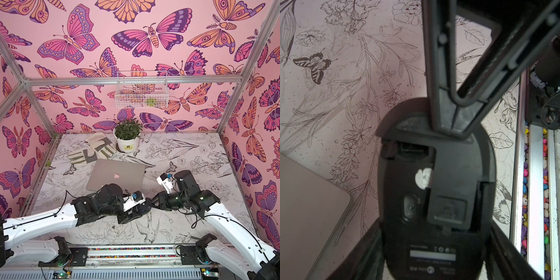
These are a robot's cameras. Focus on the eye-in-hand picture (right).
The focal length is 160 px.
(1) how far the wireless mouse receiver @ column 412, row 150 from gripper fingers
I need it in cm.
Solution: 5.1 cm.
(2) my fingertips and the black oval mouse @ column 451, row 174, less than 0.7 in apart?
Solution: No.
